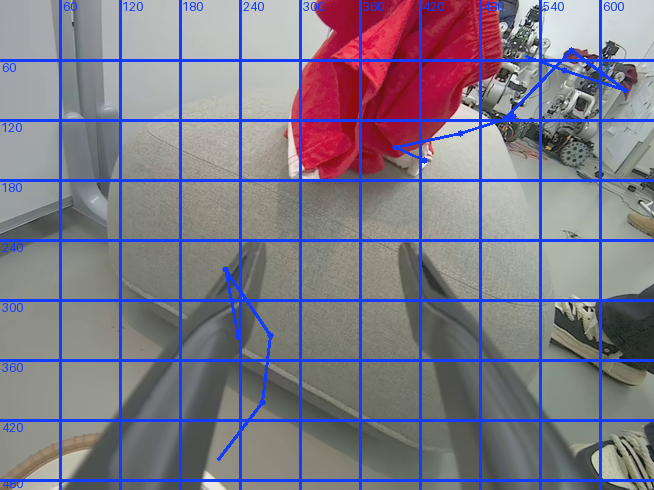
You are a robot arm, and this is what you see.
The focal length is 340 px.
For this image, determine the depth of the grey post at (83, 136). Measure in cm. 55.3 cm
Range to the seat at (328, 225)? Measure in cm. 33.2 cm
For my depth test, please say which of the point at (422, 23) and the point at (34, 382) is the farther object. the point at (34, 382)
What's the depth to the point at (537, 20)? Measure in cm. 248.3 cm
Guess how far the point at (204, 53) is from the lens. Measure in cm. 73.6 cm
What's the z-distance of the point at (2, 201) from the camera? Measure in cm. 49.3 cm
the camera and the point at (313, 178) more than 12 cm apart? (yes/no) yes
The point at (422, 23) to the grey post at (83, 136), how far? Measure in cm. 58.3 cm
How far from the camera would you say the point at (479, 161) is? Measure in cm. 53.9 cm
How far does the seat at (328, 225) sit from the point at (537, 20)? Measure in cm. 322.2 cm
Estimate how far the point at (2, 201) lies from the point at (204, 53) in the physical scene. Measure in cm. 50.0 cm
